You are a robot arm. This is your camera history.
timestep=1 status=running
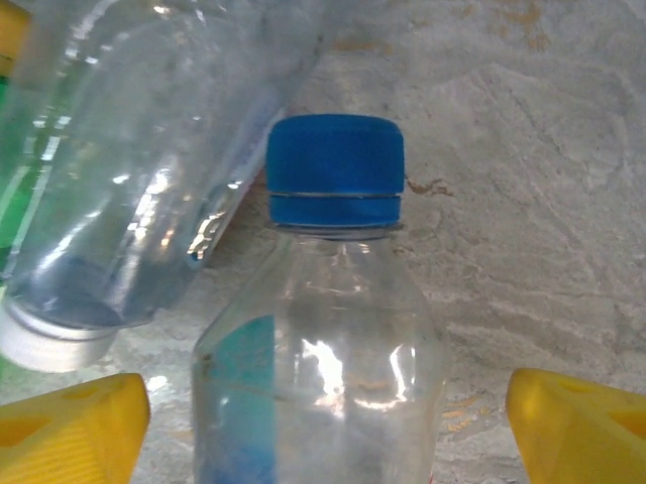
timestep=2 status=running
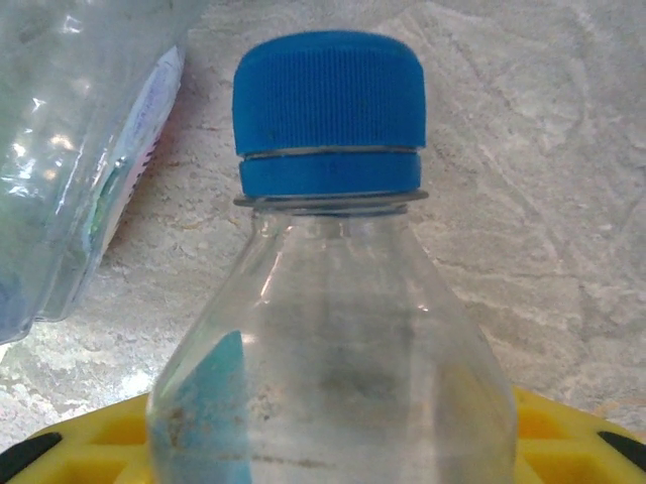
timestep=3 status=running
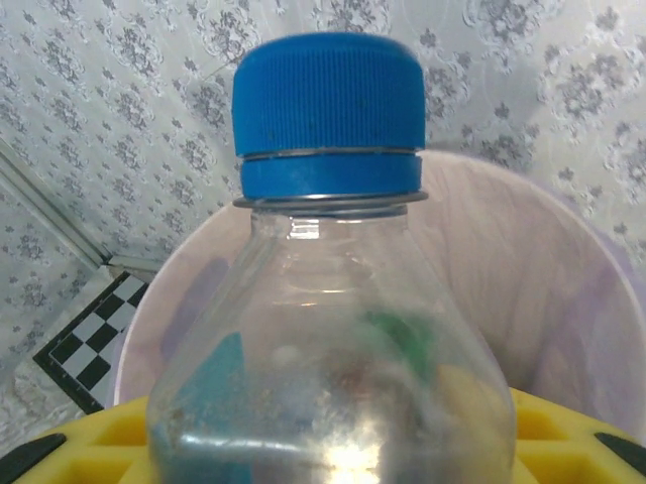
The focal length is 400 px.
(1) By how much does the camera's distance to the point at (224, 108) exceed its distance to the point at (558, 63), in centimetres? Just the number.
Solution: 13.2
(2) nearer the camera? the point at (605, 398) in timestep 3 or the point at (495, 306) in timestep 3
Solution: point at (605, 398) in timestep 3
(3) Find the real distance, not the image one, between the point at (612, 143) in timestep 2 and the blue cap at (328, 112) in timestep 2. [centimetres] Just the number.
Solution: 6.0
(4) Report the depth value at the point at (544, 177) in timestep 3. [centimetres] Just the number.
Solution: 35.9
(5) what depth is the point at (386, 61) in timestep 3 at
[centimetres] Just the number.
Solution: 6.8
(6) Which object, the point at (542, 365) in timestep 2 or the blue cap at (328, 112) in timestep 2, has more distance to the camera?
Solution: point at (542, 365) in timestep 2
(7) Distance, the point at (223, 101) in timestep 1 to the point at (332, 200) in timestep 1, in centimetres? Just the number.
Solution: 4.3
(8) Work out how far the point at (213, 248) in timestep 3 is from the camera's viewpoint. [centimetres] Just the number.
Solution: 28.3
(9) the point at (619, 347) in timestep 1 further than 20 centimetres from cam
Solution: no
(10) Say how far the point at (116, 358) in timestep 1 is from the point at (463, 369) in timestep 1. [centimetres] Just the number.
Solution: 12.4
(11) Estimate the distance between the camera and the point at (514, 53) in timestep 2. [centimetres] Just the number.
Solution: 8.1
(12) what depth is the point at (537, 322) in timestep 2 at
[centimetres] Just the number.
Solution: 9.0
